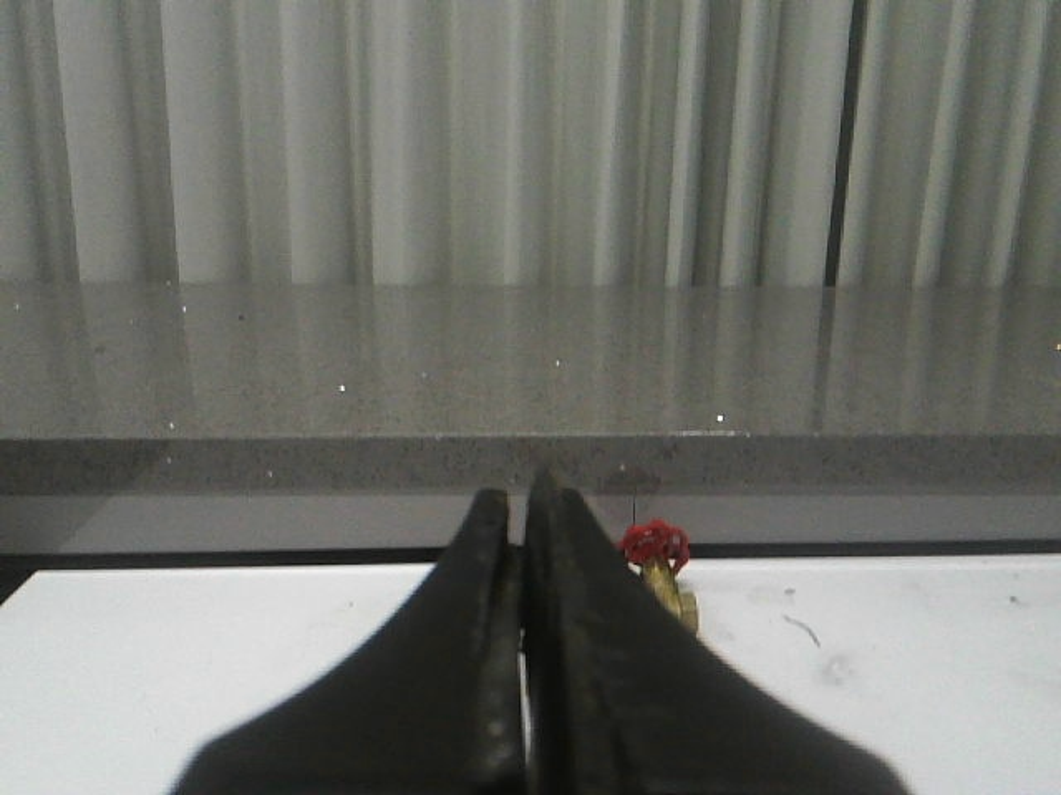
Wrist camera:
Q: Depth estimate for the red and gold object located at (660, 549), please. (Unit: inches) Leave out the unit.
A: 21.3
